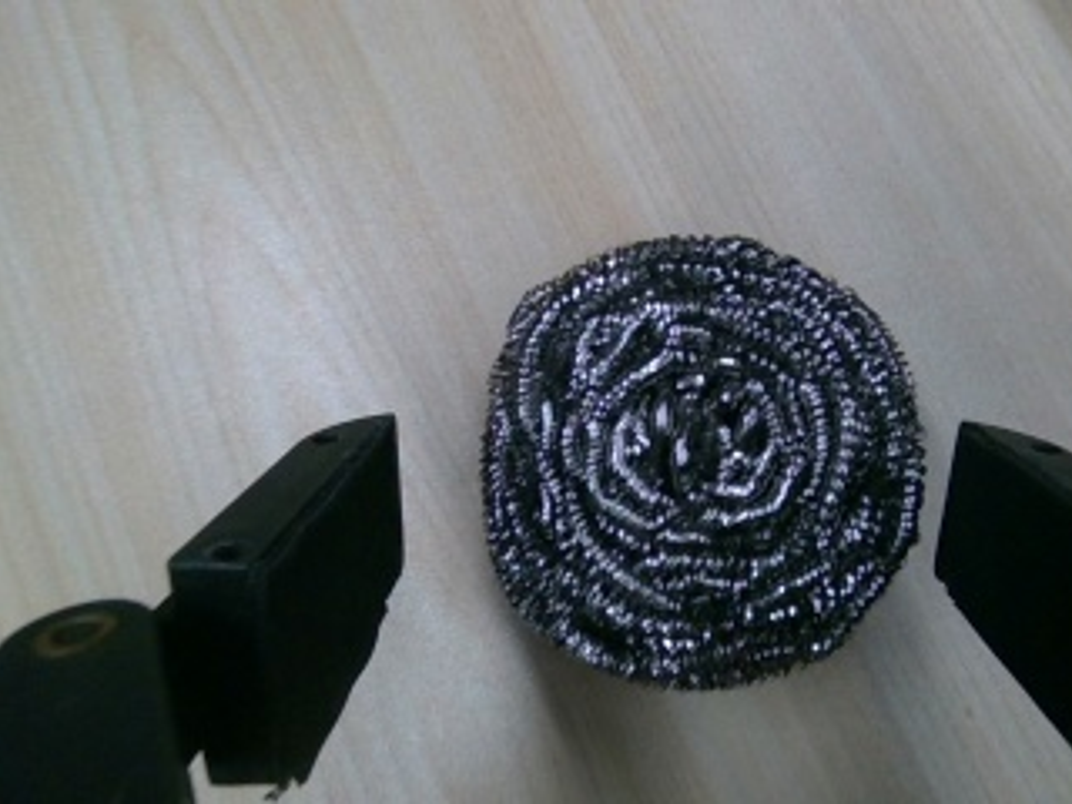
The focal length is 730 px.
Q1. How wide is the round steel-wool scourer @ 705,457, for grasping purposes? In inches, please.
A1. 2.1 in

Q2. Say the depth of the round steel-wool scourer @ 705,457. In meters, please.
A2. 0.084 m

